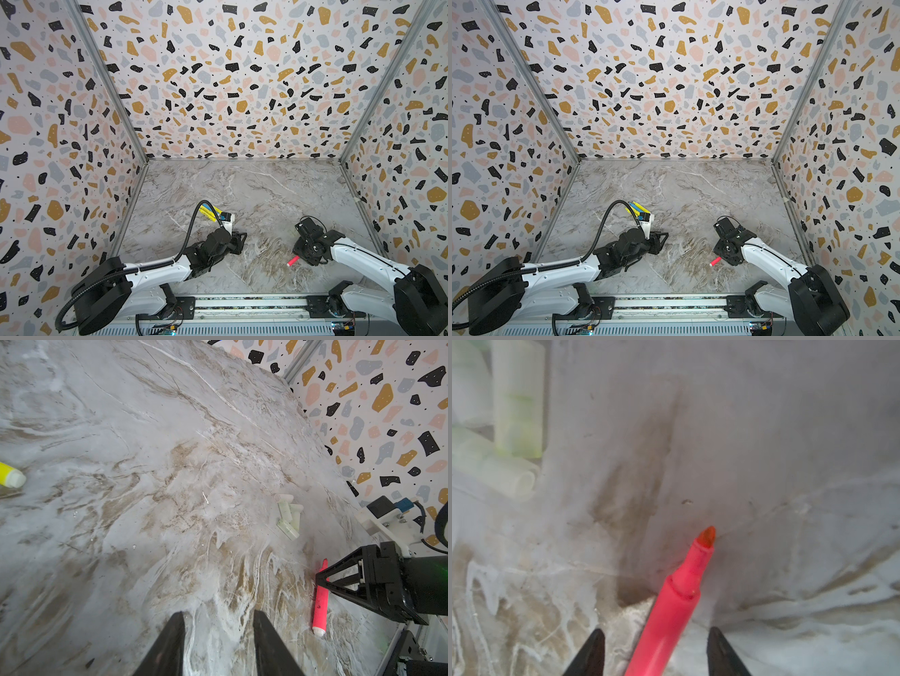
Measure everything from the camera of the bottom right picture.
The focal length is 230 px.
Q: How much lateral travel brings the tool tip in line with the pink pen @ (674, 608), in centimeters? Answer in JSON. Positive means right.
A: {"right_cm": 0.8}
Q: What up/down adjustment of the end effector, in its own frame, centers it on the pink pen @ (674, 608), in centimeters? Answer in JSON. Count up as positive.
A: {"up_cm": 1.7}
